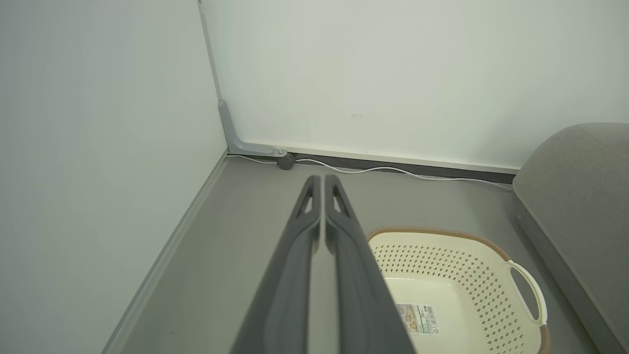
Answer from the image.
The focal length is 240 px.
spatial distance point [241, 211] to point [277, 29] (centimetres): 44.5
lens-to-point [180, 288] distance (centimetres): 46.1
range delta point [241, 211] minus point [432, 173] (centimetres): -13.6
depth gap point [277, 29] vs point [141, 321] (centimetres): 13.3
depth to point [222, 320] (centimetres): 42.5
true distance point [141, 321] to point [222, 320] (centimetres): 14.3
